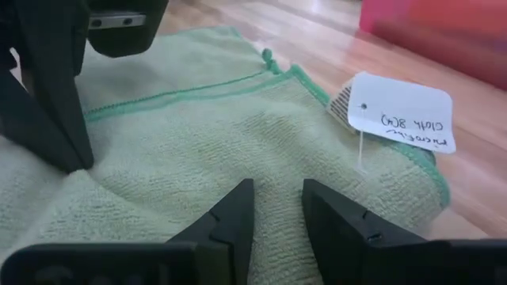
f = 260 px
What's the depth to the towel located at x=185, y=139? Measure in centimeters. Roughly 13.3 cm.
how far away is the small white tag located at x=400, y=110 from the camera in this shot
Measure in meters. Around 0.132 m.
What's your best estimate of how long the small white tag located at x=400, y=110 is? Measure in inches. About 2.0 in, I think.
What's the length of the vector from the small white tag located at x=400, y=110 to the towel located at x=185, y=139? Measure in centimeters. I get 11.2 cm.
